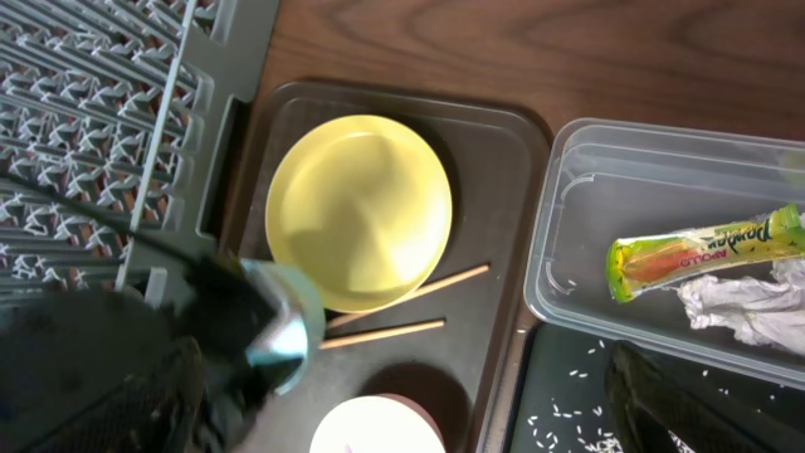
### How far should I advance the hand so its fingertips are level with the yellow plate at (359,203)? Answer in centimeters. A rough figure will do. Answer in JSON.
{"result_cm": 30}

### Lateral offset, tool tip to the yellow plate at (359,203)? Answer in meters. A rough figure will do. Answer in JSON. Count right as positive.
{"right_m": -0.04}

